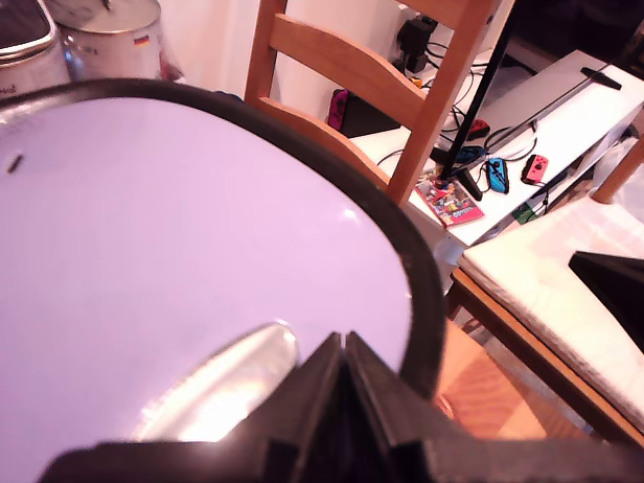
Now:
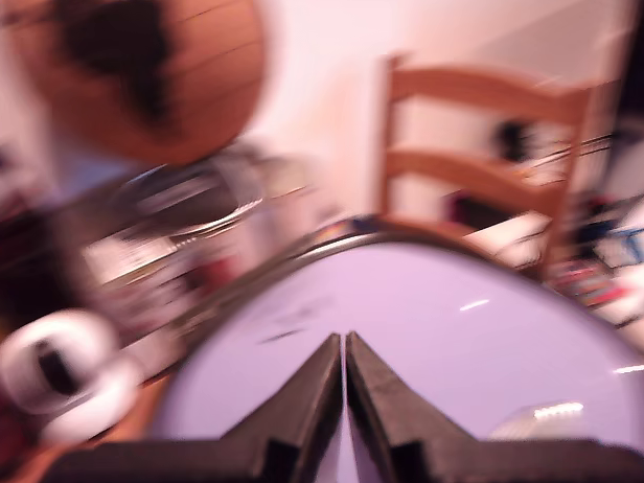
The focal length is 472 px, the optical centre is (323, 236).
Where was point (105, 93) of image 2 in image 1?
out of view
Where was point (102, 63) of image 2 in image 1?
out of view
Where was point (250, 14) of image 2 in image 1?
out of view
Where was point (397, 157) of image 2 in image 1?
[282, 30]
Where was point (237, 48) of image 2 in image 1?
out of view
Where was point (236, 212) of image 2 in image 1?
[30, 48]
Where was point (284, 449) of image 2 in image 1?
on the gripper
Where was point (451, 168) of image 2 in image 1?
[337, 55]
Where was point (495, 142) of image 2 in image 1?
[396, 42]
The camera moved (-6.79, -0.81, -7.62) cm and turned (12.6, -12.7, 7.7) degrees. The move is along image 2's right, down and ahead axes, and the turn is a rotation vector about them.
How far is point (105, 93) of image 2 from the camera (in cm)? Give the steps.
Same point in image 1: out of view, so can't triangulate
Estimated depth ≈ 40.2 cm
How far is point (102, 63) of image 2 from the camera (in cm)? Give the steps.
Same point in image 1: out of view, so can't triangulate
Estimated depth ≈ 38.2 cm
